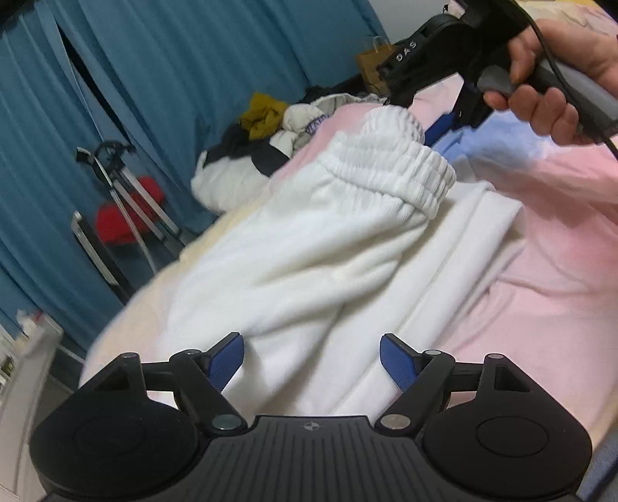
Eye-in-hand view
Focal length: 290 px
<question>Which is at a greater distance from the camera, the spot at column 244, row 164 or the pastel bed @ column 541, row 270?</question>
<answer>spot at column 244, row 164</answer>
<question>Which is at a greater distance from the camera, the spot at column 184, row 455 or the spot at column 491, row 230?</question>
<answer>spot at column 491, row 230</answer>
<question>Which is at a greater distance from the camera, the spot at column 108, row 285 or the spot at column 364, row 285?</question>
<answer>spot at column 108, row 285</answer>
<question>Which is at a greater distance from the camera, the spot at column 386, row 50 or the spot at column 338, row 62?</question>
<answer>spot at column 338, row 62</answer>
